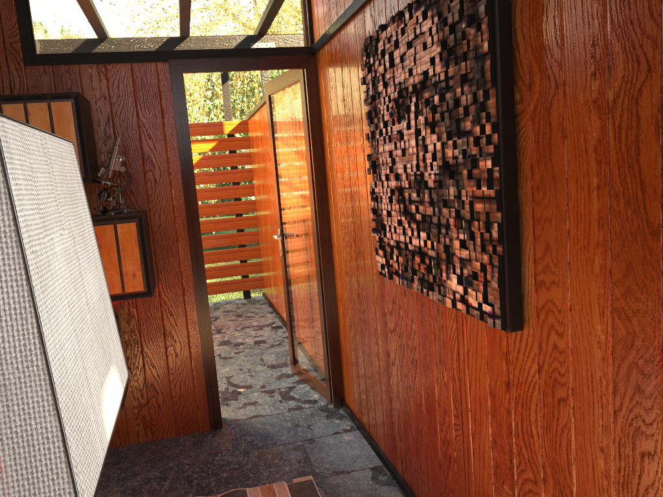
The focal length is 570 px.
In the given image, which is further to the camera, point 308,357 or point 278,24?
point 308,357

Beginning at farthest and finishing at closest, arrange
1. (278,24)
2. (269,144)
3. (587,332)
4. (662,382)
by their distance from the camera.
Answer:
(269,144), (278,24), (587,332), (662,382)

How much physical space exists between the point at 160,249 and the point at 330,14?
4.63ft

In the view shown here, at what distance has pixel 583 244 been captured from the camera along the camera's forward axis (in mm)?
1125

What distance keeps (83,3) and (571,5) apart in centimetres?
242

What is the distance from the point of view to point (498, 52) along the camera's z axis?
125cm

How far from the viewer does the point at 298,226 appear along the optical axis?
344 cm

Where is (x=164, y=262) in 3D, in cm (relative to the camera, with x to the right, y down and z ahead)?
(-85, 7, 293)

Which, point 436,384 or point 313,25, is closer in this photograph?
point 436,384

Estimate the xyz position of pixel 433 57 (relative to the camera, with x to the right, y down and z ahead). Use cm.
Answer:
(27, -51, 154)

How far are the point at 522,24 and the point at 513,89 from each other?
136 millimetres

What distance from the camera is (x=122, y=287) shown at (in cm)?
261

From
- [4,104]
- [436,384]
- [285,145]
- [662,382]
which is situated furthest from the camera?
[285,145]

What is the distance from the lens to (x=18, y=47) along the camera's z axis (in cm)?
266

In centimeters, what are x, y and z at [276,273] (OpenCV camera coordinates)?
(-50, 23, 530)

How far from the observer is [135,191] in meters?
2.86

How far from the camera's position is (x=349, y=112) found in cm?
253

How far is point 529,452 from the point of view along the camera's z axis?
1.40 meters

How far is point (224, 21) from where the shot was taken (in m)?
2.90

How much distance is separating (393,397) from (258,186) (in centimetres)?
390

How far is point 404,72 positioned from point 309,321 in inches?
80.6

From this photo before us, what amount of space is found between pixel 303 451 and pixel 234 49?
2022 mm
